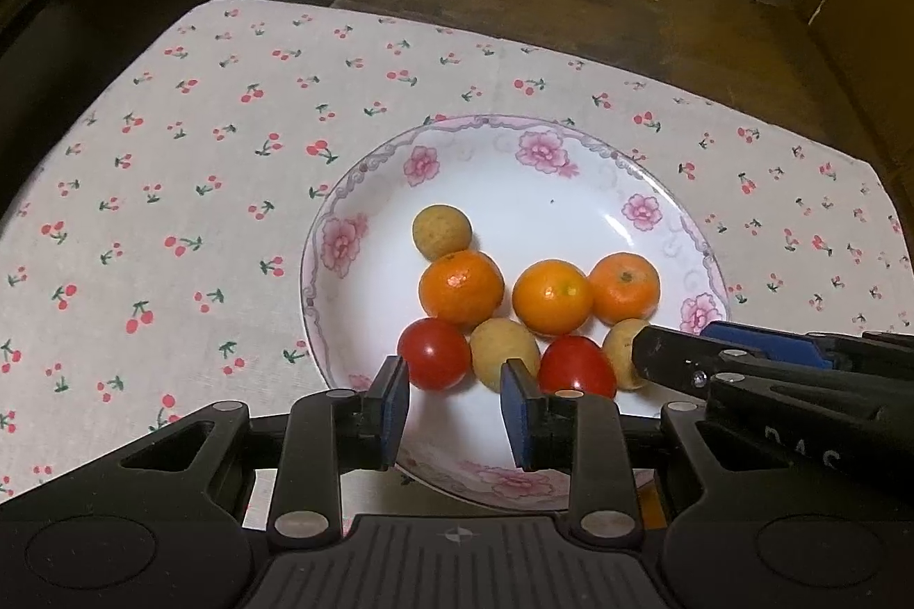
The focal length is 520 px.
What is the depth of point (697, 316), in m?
0.219
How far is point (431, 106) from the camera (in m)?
0.306
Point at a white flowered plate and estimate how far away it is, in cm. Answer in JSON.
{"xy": [538, 188], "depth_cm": 26.4}
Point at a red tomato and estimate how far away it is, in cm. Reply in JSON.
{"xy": [434, 347], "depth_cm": 18.9}
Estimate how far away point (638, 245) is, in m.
0.250
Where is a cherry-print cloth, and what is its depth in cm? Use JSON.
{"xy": [133, 295], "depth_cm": 20.9}
